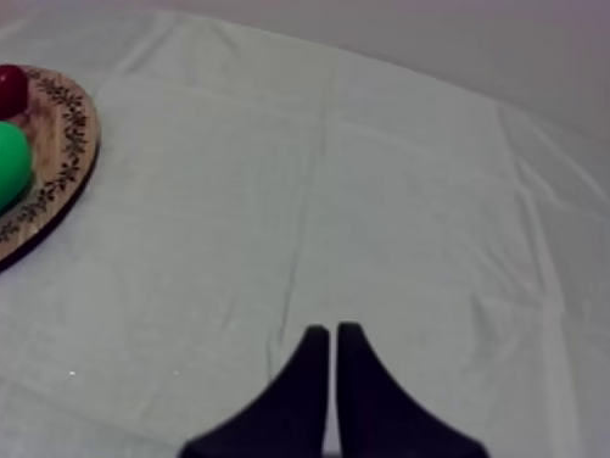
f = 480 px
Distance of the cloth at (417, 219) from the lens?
About 0.399 m

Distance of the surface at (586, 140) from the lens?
About 0.586 m

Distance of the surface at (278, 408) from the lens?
About 0.070 m

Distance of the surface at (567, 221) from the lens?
About 0.444 m

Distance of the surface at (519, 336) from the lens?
About 0.325 m

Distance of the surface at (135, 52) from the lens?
About 0.517 m

